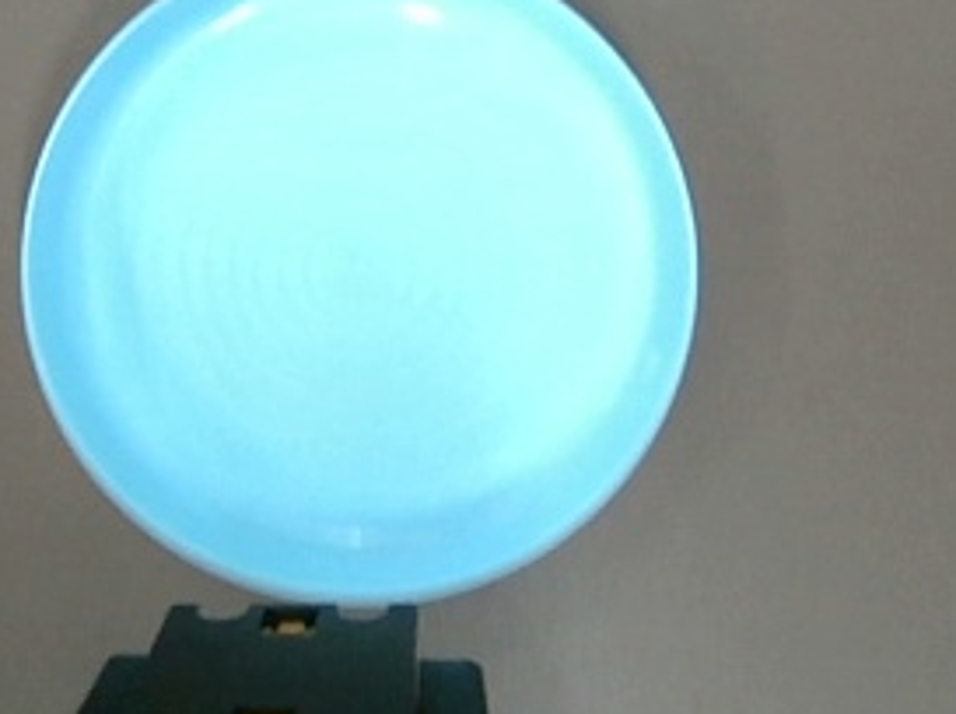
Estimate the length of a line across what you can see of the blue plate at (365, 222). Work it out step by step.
True size ≈ 18.5 cm
Opposite edges: (26, 267), (695, 267)
Size in the image = 695 − 26 = 669 px
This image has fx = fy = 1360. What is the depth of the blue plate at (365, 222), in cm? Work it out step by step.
Distance = focal length × true size / size in the image = 1360 × 18.5 / 669 = 37.6 cm
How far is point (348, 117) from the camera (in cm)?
38.1
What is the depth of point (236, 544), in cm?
39.4
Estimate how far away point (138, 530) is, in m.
0.406
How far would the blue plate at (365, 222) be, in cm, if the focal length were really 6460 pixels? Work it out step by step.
Distance = focal length × true size / size in the image = 6460 × 18.5 / 669 = 178.6 cm
